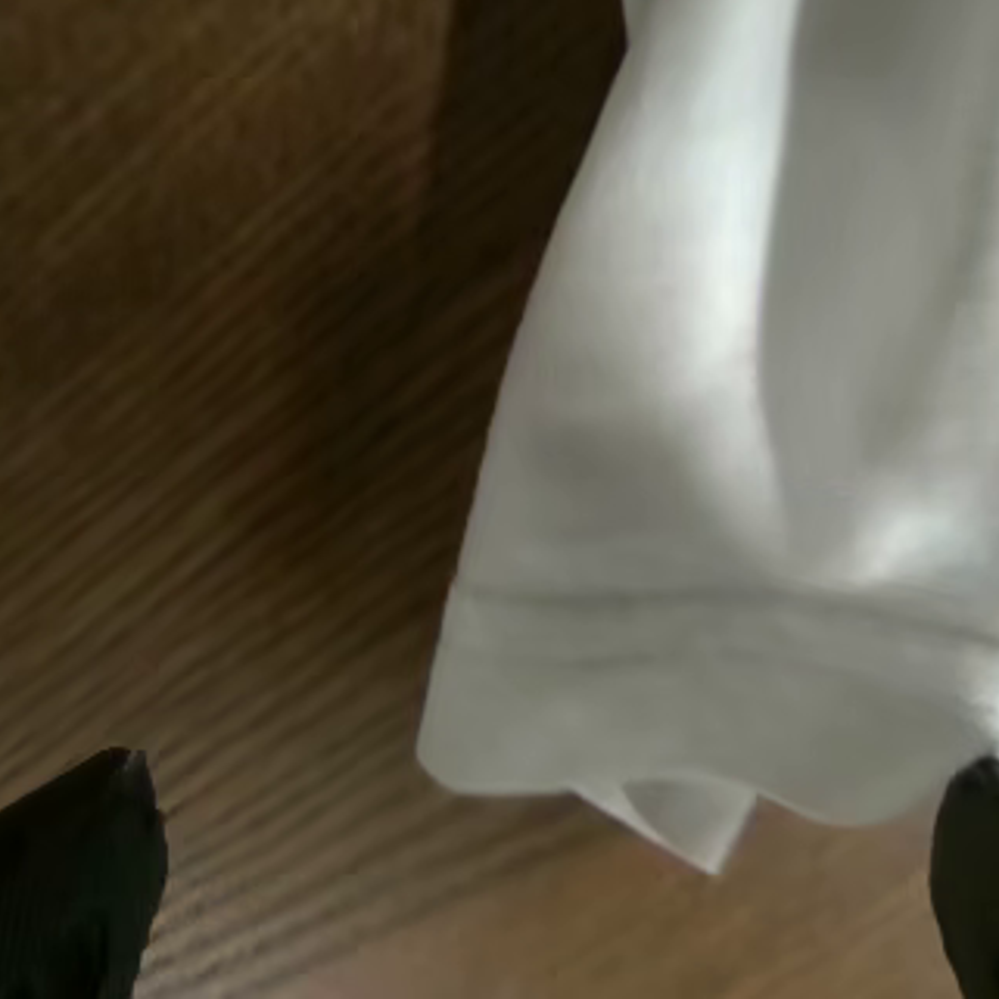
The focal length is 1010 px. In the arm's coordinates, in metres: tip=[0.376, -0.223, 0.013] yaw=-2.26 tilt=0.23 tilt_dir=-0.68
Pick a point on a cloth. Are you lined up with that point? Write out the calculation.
Cloth: pixel (981, 359)
Where the gripper would land: (546, 777)
Gap right in the picture ≈ 0.034 m
Gap up in the picture ≈ 0.044 m
Picture right, in the arm's axes = (cos(yaw), sin(yaw)) = (cos(-2.26), sin(-2.26)) = (-0.636, -0.772)
Picture up, in the arm's axes = (-sin(yaw), cos(yaw)) = (0.772, -0.636)
Move = gap right × picture right + gap up × picture up = 0.034 × (-0.636, -0.772) + 0.044 × (0.772, -0.636) = (0.012, -0.054) m
New position = tip + move = (0.376, -0.223) + (0.012, -0.054) = (0.388, -0.277) m
Distance to move = √(0.012² + (-0.054)²) = 0.055 m
Lined up (within 0.02 m)? 0.055 ≥ 0.02, so no
